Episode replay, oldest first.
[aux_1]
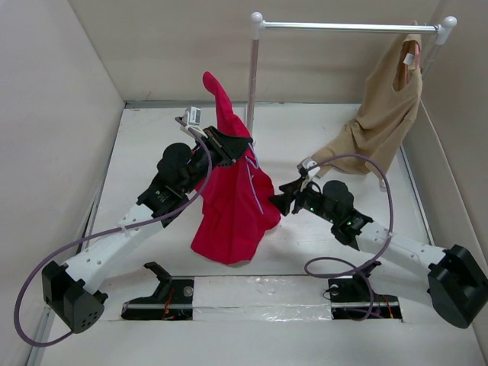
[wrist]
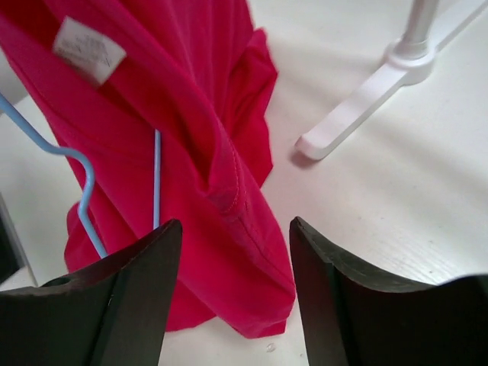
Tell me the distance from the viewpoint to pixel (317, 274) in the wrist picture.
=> Measured from the camera, pixel (317, 274) in the wrist picture is 9.0 cm away.
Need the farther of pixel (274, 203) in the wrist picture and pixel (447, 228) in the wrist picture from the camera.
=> Measured from the camera, the farther of pixel (274, 203) in the wrist picture and pixel (447, 228) in the wrist picture is pixel (274, 203) in the wrist picture.
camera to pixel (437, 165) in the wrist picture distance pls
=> The range from the camera to pixel (437, 165) in the wrist picture is 30.5 cm.
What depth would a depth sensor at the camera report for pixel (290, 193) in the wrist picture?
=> The estimated depth of pixel (290, 193) in the wrist picture from the camera is 33.2 cm.
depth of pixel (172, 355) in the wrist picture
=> Relative to the camera, pixel (172, 355) in the wrist picture sits at a depth of 27.8 cm.
